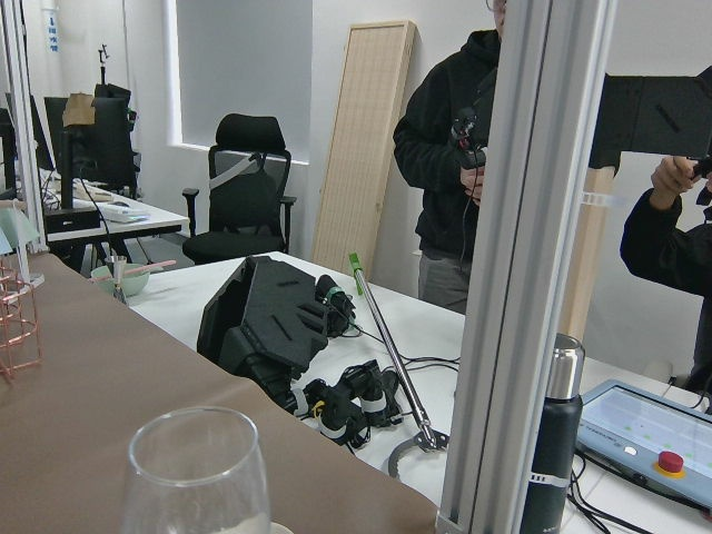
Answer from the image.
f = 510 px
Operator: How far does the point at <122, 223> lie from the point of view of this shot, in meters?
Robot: 2.001 m
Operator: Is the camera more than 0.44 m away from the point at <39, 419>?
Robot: yes
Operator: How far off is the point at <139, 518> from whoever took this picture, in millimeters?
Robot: 239 mm
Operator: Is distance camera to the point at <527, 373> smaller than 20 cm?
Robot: no
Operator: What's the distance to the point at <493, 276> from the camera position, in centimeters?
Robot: 37.5 cm
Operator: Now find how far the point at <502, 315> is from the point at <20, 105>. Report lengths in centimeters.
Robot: 116.4 cm
